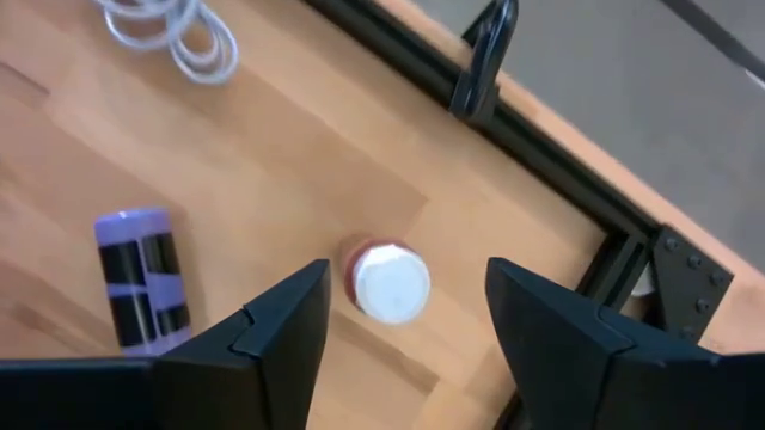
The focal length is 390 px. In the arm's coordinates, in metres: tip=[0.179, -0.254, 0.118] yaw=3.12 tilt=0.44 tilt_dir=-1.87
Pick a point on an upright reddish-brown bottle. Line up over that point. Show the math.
Upright reddish-brown bottle: pixel (385, 283)
Going straight down, the gripper lands at: (399, 269)
Error right in the image ~ -0.006 m
Error up in the image ~ -0.005 m
Image right, in the arm's axes = (cos(yaw), sin(yaw)) = (cos(3.12), sin(3.12)) = (-1.000, 0.022)
Image up, in the arm's axes = (-sin(yaw), cos(yaw)) = (-0.022, -1.000)
Move = error right * image right + error up * image up = -0.006 * (-1.000, 0.022) + (-0.005) * (-0.022, -1.000) = (0.006, 0.005) m
Target = tip + move = (0.179, -0.254) + (0.006, 0.005) = (0.185, -0.249) m
Length of the move = sqrt(0.006**2 + 0.005**2) = 0.008 m
Lined up before moving (within 0.02 m)? 0.008 < 0.02, so yes
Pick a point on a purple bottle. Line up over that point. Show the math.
Purple bottle: pixel (140, 274)
Going straight down, the gripper lands at: (399, 269)
Error right in the image ~ -0.116 m
Error up in the image ~ -0.008 m
Image right, in the arm's axes = (cos(yaw), sin(yaw)) = (cos(3.12), sin(3.12)) = (-1.000, 0.022)
Image up, in the arm's axes = (-sin(yaw), cos(yaw)) = (-0.022, -1.000)
Move = error right * image right + error up * image up = -0.116 * (-1.000, 0.022) + (-0.008) * (-0.022, -1.000) = (0.116, 0.005) m
Target = tip + move = (0.179, -0.254) + (0.116, 0.005) = (0.295, -0.249) m
Length of the move = sqrt(0.116**2 + 0.005**2) = 0.116 m
Lined up before moving (within 0.02 m)? 0.116 >= 0.02, so no
